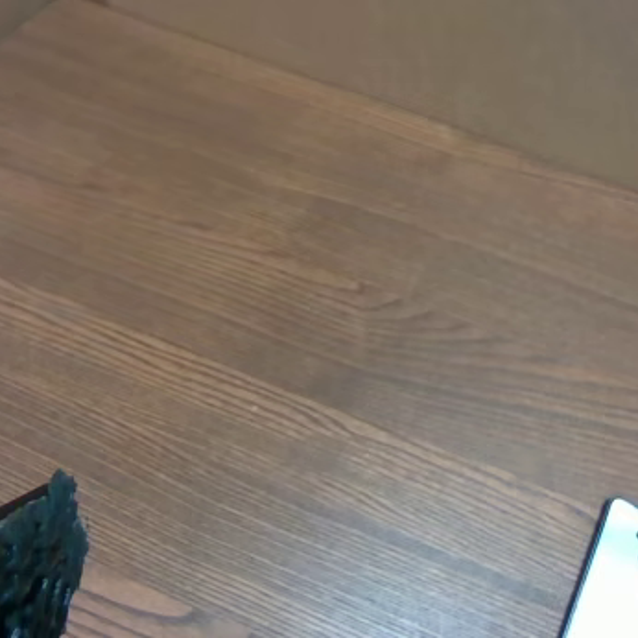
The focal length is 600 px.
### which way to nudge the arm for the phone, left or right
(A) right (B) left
A

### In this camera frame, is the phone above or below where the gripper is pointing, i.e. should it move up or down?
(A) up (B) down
B

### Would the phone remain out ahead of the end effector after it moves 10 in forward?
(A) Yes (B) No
B

